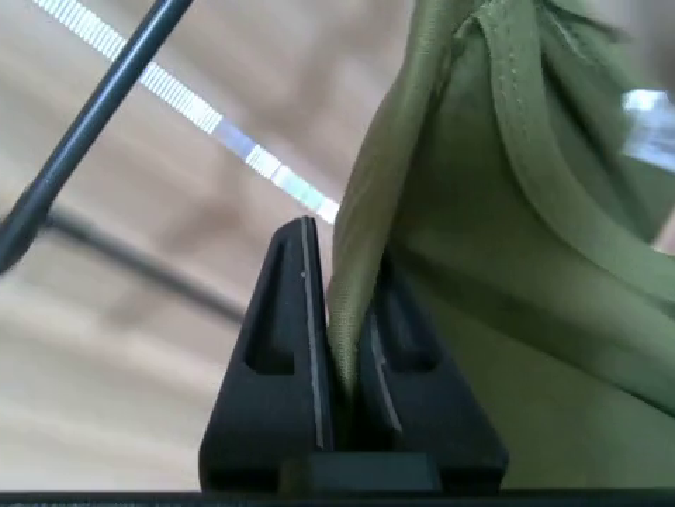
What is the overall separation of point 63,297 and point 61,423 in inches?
10.93

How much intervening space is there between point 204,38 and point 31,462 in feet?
2.671

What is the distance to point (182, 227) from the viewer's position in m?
0.687

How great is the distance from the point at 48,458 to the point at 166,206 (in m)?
0.565

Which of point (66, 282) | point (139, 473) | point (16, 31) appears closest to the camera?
point (16, 31)

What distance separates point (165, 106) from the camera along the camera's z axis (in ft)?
1.981

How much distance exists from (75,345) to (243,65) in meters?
0.530

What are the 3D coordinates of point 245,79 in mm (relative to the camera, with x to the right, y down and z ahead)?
(-129, -240, 619)

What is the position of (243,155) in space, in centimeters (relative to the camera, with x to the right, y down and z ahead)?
(-14.3, -14.8, 67.8)

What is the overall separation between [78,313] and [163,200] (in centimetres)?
24.3

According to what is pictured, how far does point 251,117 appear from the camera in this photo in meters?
0.651

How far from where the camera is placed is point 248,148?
67.3cm

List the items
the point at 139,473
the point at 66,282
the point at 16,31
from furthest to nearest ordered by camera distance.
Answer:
the point at 139,473 → the point at 66,282 → the point at 16,31

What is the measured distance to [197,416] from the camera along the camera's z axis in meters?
0.915

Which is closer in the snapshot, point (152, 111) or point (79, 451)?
point (152, 111)

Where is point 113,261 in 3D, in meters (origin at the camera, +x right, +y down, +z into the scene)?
(-0.347, 0.012, 0.670)

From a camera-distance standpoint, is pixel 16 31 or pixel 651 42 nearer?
pixel 16 31

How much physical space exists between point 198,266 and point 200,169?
16.7 cm

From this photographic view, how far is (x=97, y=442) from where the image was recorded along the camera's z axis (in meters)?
0.839

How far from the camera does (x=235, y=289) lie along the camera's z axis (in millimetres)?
794

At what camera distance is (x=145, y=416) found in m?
0.852

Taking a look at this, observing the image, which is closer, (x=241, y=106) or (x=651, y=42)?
(x=241, y=106)

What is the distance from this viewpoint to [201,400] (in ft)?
2.955
